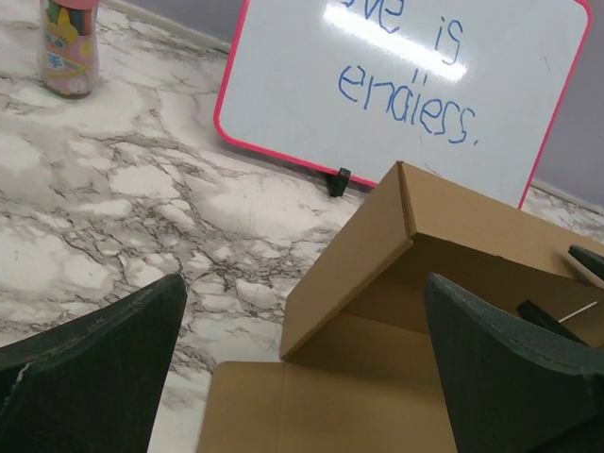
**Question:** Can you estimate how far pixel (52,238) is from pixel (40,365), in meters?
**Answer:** 0.285 meters.

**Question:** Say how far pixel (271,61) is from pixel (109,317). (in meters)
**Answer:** 0.371 meters.

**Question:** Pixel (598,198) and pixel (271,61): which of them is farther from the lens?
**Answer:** Pixel (598,198).

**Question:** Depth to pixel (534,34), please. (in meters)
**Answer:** 0.486 meters.

